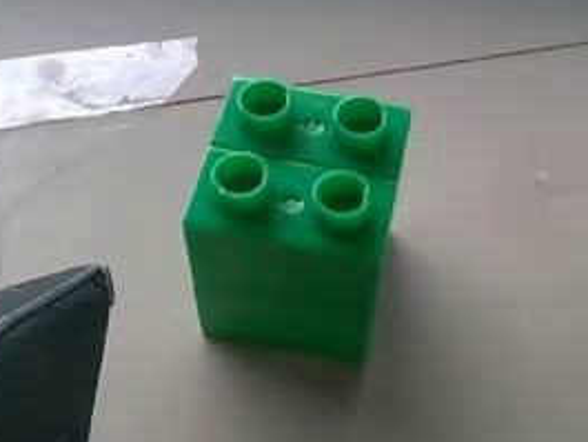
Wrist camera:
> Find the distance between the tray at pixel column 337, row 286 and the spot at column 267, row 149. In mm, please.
not in frame
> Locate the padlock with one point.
padlock not found
